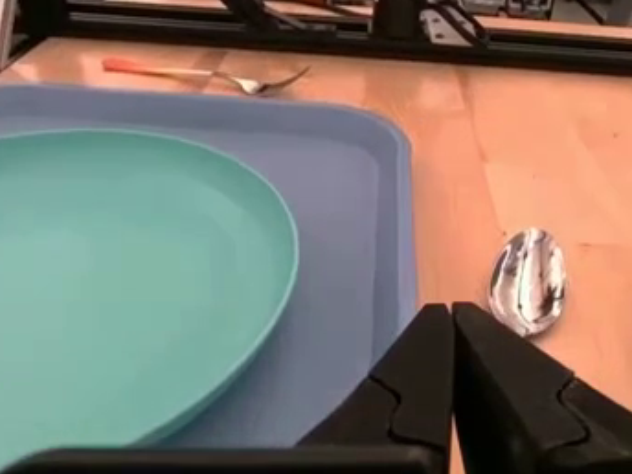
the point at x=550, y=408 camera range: 6.3 centimeters
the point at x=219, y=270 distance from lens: 34.1 centimeters
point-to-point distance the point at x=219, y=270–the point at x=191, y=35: 37.3 centimeters
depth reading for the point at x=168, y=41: 63.1 centimeters
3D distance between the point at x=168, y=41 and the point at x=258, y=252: 38.1 centimeters
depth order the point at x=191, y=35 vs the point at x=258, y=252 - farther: the point at x=191, y=35
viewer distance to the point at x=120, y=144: 39.1 centimeters
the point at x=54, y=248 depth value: 35.8 centimeters
